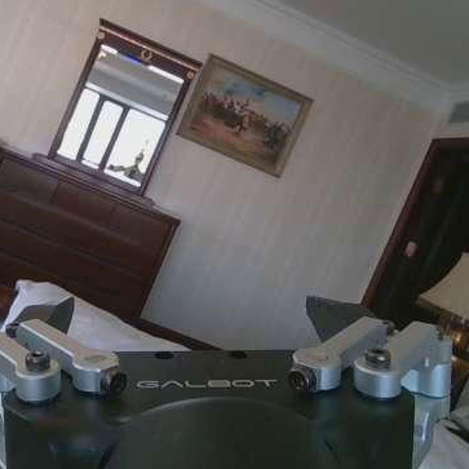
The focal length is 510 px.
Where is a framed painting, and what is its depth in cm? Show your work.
Location: (243, 115)
Endpoints: (193, 93), (295, 138)
Apparent size = √((295 − 193)² + (138 − 93)²) = 111 px
Physical size ≈ 78.2 cm
Distance = focal length × physical size ÷ apparent size = 510 × 78.2 ÷ 111 = 359.3 cm
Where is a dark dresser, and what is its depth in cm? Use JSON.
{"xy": [71, 242], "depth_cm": 301.7}
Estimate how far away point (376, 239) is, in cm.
369.7
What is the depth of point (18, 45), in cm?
334.4
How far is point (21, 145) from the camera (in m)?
3.396
